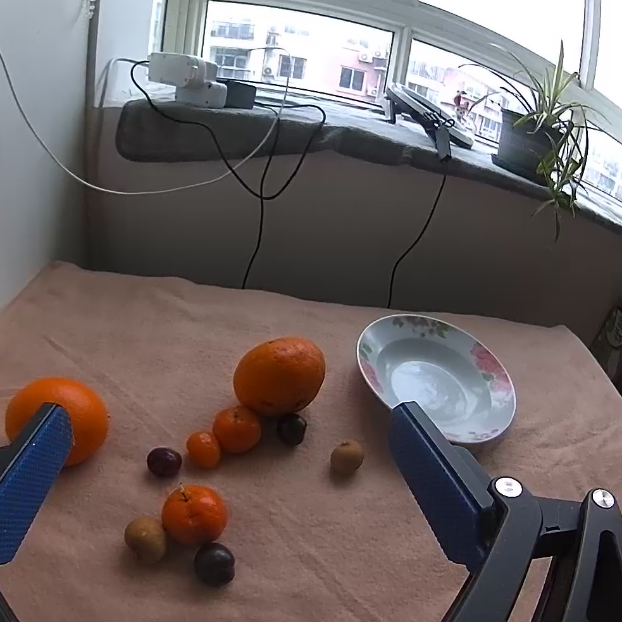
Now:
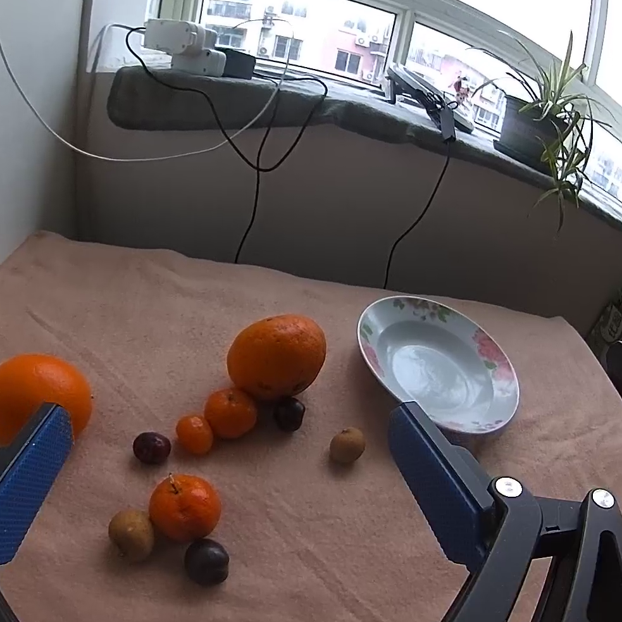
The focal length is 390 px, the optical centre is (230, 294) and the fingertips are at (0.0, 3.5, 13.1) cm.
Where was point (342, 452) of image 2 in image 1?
[342, 463]
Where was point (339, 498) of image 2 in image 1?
[339, 506]
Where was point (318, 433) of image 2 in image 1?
[319, 446]
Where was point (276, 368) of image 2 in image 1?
[277, 386]
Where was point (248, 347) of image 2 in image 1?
[252, 367]
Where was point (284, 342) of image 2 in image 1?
[284, 362]
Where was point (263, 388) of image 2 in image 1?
[266, 406]
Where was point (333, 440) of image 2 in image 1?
[333, 453]
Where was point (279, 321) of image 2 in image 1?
[280, 343]
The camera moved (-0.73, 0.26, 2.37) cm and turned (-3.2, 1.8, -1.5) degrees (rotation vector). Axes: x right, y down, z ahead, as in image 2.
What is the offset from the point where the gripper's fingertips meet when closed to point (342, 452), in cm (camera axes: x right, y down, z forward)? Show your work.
Same point in image 1: (342, 463)
Lens distortion: significant, but it mostly cancels in the depth
Without the rotation = (342, 463) rotated by (3.2, -1.8, 1.5) degrees = (322, 439)
Parallax in x = 322 − 342 = -20 px
Pixels from centre = 322 − 230 = 92 px
Depth = (focal length × move right − pixels from centre × move ahead) ÷ parallax = (390 × (-0.73) − 92 × 2.37) ÷ (-20) = (-284.7 − 218.04) ÷ (-20) = -502.74 ÷ (-20) = 25.1 cm
Right of the camera ≈ 7.9 cm
Down from the camera ≈ 11.1 cm
From the fingertips = (right, down, depth) − fingertips = (7.9, 11.1, 25.1) − (0.0, 3.5, 13.1) = (7.9, 7.6, 12.0) cm
Between the fingers? no
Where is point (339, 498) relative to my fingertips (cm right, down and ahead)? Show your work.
Same point in image 1: (339, 506)
Lens distortion: significant, but it mostly cancels in the depth
Without the rotation = (339, 506) rotated by (3.2, -1.8, 1.5) degrees = (318, 480)
Parallax in x = 318 − 339 = -21 px
Pixels from centre = 318 − 230 = 88 px
Depth = (focal length × move right − pixels from centre × move ahead) ÷ parallax = (390 × (-0.73) − 88 × 2.37) ÷ (-21) = (-284.7 − 208.56) ÷ (-21) = -493.26 ÷ (-21) = 23.5 cm
Right of the camera ≈ 7.5 cm
Down from the camera ≈ 14.1 cm
From the fingertips = (right, down, depth) − fingertips = (7.5, 14.1, 23.5) − (0.0, 3.5, 13.1) = (7.5, 10.6, 10.4) cm
Between the fingers? no
